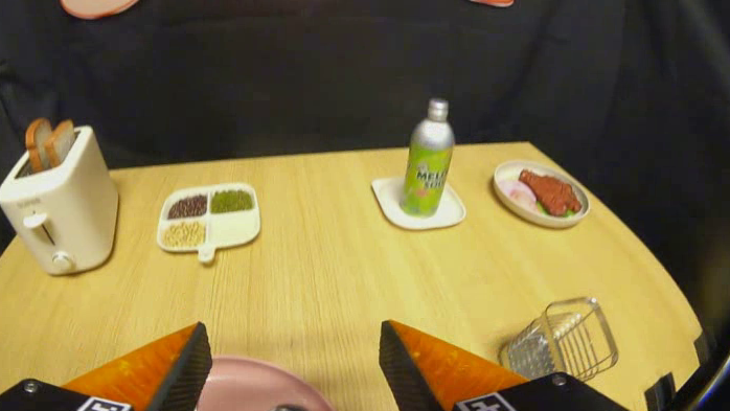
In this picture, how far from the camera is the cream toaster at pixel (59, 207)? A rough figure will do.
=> Roughly 0.29 meters from the viewpoint.
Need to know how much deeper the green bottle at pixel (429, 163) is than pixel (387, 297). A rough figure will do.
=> The green bottle at pixel (429, 163) is farther by 0.07 meters.
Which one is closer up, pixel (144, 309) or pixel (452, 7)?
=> Pixel (144, 309) is closer to the camera.
